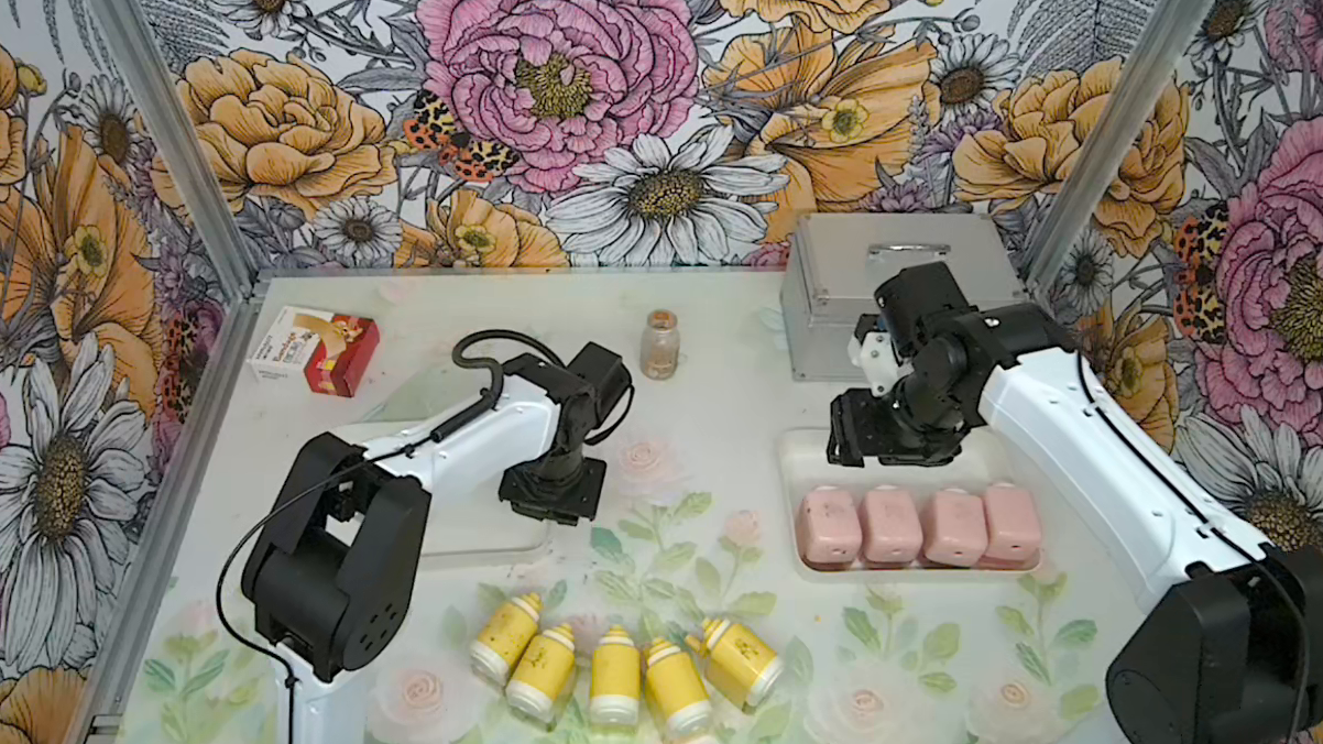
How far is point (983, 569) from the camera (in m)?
0.907
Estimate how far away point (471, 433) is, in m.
0.605
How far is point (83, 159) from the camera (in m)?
0.903
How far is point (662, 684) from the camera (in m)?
0.793
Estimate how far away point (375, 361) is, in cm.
114.0
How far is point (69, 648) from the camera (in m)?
0.881
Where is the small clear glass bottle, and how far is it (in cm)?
(660, 332), 105.5 cm
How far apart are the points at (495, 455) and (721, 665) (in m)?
0.350
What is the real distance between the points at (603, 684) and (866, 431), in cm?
34.0
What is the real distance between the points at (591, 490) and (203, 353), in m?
0.674
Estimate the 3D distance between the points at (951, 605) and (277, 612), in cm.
70.8
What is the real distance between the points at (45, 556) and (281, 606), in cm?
47.9
